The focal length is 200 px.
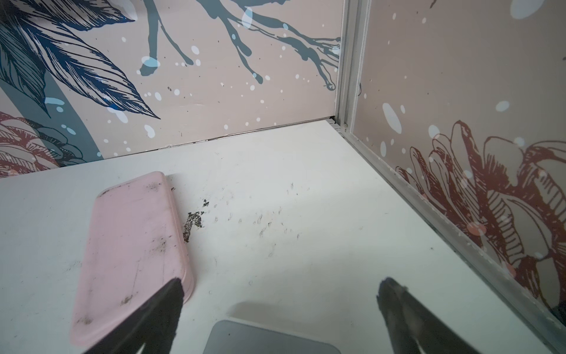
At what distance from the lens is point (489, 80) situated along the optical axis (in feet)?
0.692

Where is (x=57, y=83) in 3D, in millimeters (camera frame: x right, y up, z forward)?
(-415, 157, 365)

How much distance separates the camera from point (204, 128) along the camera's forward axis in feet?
1.522

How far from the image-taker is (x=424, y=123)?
300mm

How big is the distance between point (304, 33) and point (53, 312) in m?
0.523

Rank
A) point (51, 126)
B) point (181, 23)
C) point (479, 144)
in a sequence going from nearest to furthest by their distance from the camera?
point (479, 144) → point (181, 23) → point (51, 126)

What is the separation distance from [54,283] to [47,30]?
1.244ft

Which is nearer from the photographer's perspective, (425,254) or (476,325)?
(476,325)

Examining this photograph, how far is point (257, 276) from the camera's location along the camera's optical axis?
20.4cm

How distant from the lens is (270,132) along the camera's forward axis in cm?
43.9

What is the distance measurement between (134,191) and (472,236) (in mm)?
459

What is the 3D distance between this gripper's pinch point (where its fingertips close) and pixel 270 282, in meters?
0.117

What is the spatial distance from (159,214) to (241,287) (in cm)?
12.8

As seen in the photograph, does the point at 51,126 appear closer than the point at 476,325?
No

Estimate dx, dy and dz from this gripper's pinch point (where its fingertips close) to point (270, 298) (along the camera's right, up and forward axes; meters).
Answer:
(-0.010, -0.060, 0.093)

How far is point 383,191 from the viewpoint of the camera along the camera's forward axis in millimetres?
283

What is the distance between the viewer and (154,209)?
0.242 m

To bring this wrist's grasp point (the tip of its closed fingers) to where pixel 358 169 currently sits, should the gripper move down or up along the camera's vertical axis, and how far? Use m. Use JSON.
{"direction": "up", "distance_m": 0.058}

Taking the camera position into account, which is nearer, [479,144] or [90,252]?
[90,252]

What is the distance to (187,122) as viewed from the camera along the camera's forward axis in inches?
17.69

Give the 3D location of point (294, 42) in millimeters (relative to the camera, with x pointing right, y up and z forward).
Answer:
(27, 255, 412)

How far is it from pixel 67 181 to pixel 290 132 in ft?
1.382

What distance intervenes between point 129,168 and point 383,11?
521mm

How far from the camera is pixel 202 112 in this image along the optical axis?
446 millimetres

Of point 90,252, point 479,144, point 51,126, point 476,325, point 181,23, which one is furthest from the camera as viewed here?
point 51,126

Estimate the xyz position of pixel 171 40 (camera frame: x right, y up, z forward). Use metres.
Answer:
(-0.207, 0.233, 0.370)

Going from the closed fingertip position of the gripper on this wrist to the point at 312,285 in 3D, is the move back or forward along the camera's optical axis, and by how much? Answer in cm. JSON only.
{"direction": "forward", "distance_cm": 10.0}
